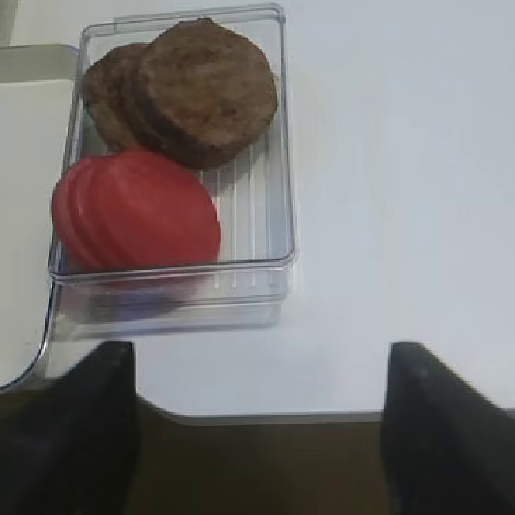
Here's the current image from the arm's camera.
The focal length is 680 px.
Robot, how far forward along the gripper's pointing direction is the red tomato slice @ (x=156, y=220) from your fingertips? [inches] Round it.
10 inches
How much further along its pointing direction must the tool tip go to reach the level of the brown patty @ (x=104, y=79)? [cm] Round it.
34 centimeters
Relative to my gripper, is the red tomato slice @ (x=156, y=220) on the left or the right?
left
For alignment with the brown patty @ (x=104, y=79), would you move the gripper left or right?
left
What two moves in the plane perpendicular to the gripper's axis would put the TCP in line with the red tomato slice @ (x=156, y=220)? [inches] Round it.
left 2 inches, down 2 inches
